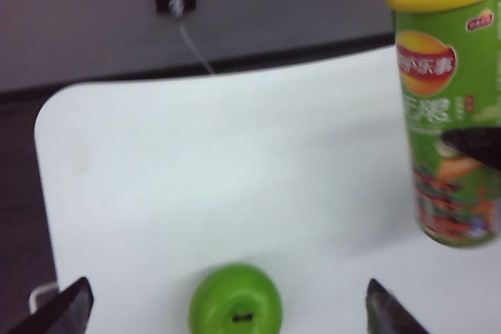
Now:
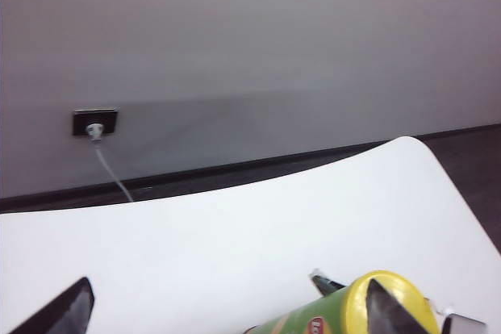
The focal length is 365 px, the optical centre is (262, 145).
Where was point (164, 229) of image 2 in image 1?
[231, 105]
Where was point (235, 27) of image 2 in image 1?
out of view
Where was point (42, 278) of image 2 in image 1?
[123, 142]
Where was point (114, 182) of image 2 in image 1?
[201, 62]
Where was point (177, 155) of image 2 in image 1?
[259, 34]
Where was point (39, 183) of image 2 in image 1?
[135, 61]
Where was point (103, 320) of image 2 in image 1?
[176, 182]
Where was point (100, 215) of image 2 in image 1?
[171, 88]
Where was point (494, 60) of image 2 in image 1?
out of view
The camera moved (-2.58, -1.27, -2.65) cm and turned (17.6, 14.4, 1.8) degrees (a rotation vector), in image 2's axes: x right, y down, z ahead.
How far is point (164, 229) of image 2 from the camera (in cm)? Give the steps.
Same point in image 1: (231, 105)
Lens distortion: small
With the camera's turn undone = (231, 105) rotated by (-17.6, -14.4, -1.8) degrees = (133, 222)
Parallax in x = 133 - 164 = -31 px
Pixels from centre = 133 - 262 = -129 px
Depth = (focal length * move right - pixels from centre * move ahead) / parallax = (365 * (-2.58) - (-129) * (-2.65)) / (-31) = (-941.7 - 341.85) / (-31) = -1283.55 / (-31) = 41.4 cm
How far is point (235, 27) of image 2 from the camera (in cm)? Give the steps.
Same point in image 1: out of view, so can't triangulate
Depth ~ 70.7 cm
